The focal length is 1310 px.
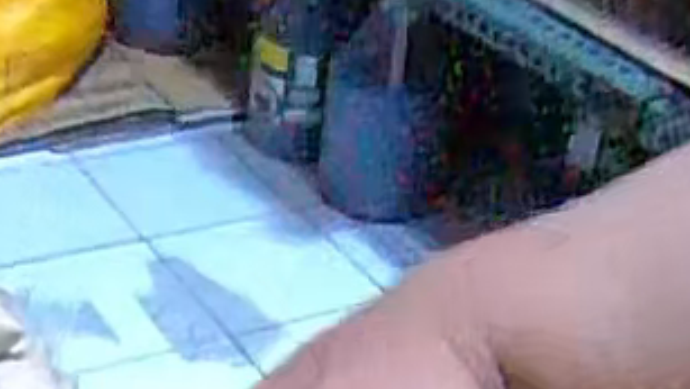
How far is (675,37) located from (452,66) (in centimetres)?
29.6

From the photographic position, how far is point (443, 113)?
1.43m

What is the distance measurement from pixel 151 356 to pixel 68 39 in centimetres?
67.8

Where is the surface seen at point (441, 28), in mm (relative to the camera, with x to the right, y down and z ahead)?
(97, -168, 1334)

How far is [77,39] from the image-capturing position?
1827 mm

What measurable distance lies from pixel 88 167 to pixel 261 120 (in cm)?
22.4

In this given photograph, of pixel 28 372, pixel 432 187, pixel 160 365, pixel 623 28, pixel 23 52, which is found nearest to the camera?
pixel 28 372

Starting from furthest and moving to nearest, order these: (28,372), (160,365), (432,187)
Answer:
(432,187) > (160,365) > (28,372)

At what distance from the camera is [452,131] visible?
1.46m

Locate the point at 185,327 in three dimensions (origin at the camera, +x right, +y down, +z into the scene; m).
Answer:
(-0.164, 0.136, 1.340)

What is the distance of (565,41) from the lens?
1.17 meters

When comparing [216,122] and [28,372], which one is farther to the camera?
[216,122]

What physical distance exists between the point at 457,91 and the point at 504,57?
0.06 meters

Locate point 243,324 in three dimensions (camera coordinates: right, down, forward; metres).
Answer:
(-0.106, 0.137, 1.372)

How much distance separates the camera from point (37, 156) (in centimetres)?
160.7

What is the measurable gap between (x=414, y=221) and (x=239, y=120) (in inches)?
10.39

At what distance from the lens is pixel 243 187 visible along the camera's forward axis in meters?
1.61

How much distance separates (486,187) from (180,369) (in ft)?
1.54

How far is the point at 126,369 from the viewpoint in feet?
4.19

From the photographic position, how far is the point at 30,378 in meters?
0.81

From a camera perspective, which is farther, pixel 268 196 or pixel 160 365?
pixel 268 196

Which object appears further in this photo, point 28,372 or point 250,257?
point 250,257

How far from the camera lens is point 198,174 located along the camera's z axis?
1.61 meters
